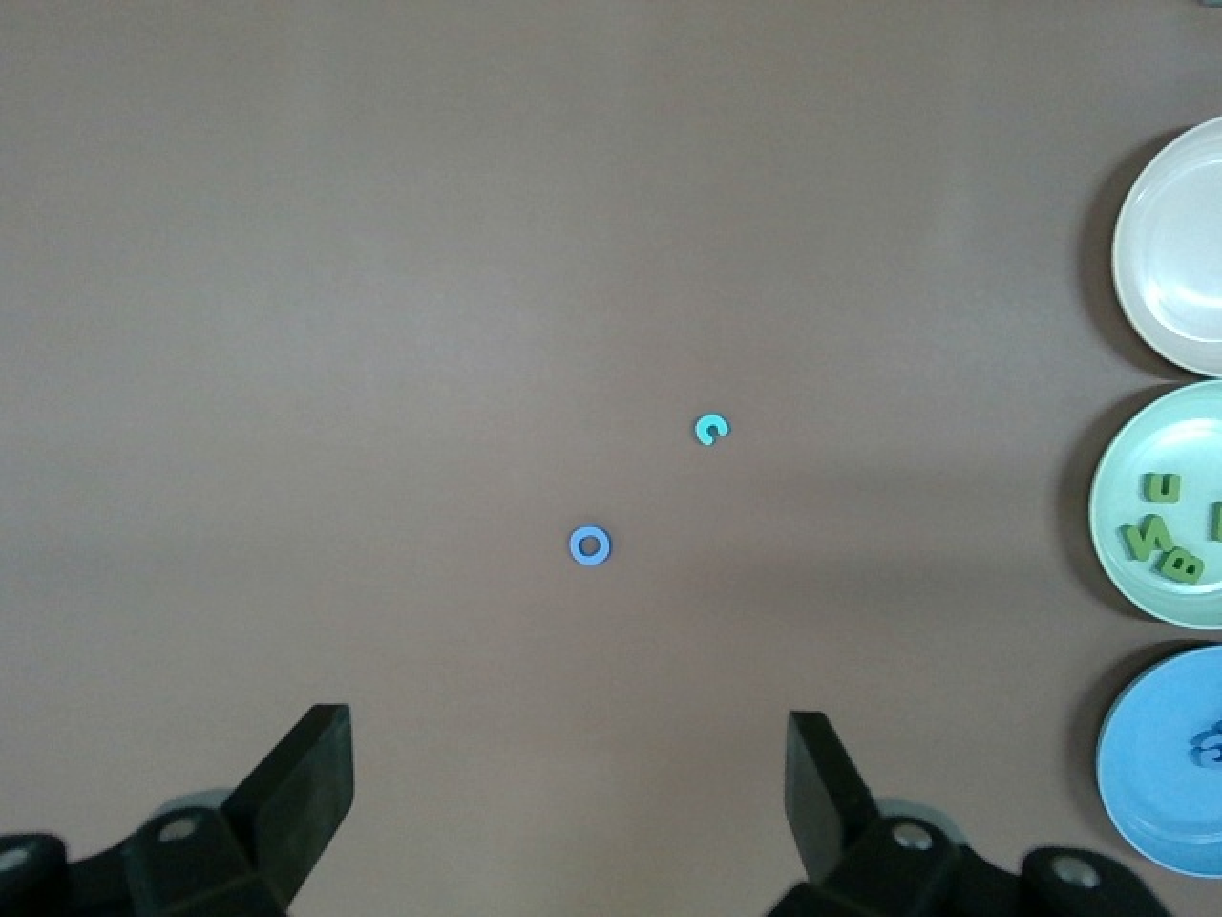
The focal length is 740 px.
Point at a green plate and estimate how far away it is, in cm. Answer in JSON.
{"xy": [1165, 564], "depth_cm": 59.9}
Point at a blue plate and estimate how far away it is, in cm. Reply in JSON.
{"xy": [1159, 740], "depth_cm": 61.3}
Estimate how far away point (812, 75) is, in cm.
57.7
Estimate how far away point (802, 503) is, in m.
0.609
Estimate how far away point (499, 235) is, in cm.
59.3
